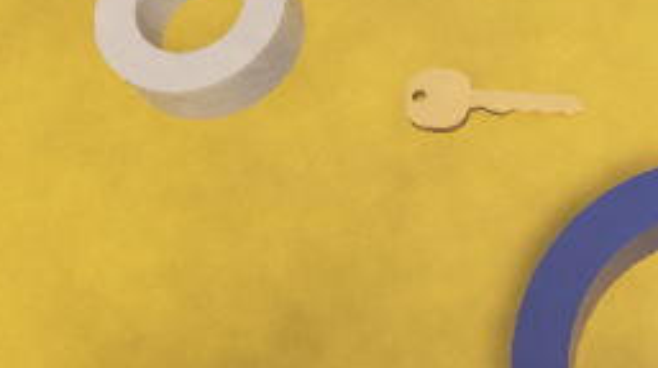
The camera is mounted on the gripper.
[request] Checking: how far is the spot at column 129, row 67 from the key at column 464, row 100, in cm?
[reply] 9.3 cm.
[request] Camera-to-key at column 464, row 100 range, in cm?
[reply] 28.7 cm.
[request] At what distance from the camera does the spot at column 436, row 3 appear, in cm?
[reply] 30.4 cm.
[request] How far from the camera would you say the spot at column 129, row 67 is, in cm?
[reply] 30.0 cm.
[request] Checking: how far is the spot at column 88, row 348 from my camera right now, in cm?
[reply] 29.5 cm.
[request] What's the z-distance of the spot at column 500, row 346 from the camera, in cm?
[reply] 26.5 cm.
